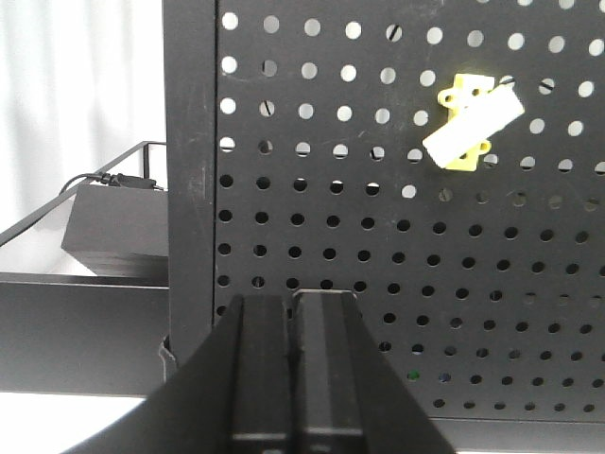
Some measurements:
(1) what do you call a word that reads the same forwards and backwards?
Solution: a palindrome
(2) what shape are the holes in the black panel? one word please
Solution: round
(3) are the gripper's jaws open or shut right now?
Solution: closed, or very nearly
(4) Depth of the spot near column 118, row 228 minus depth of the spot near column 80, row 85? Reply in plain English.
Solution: Estimated -61.9 cm.
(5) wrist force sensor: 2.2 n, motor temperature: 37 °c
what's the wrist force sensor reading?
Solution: the wrist force sensor reads 2.2 n.
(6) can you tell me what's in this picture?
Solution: a dark gripper points at an upright black panel full of holes, with a yellow and white piece attached near the top right and black framework off to the left.
